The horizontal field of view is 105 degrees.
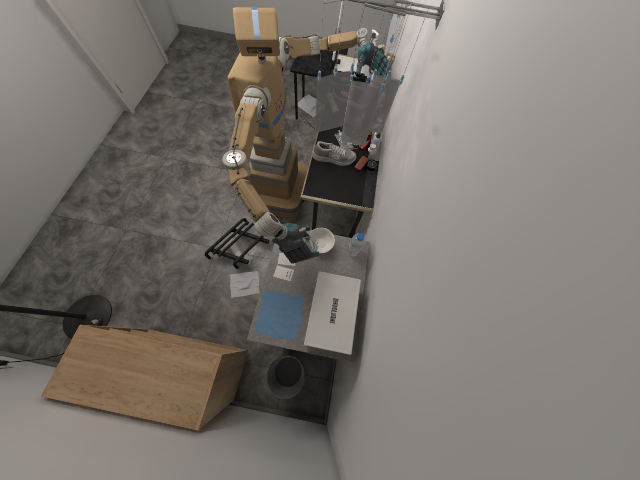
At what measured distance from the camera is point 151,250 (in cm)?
205.2

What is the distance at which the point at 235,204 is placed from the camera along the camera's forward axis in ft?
7.423

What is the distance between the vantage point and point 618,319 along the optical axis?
206 mm

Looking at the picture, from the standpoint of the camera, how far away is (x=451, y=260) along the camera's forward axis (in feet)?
1.596

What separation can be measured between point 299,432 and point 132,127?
3116 mm

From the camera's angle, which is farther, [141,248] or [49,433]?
[141,248]

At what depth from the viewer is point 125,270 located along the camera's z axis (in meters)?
1.977

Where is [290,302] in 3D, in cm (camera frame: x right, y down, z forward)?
(-14.2, 30.2, 118.0)

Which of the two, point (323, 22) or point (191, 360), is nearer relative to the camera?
point (191, 360)

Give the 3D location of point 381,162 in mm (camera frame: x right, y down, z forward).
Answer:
(385, -486, 1532)

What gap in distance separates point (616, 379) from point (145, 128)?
3356 mm

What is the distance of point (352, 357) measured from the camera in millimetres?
1106

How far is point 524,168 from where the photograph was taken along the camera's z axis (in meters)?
0.344

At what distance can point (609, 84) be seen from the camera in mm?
251

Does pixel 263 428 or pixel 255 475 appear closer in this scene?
pixel 255 475

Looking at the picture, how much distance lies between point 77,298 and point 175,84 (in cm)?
242.0

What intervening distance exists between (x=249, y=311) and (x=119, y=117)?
2.500m

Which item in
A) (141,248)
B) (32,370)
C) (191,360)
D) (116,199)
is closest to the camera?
(191,360)

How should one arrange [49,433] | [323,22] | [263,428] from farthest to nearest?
[323,22]
[263,428]
[49,433]

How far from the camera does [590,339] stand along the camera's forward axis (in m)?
0.223

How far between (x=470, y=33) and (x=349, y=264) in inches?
37.34

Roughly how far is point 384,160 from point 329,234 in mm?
571

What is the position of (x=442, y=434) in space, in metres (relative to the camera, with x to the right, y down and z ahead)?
(0.203, 0.323, 0.406)
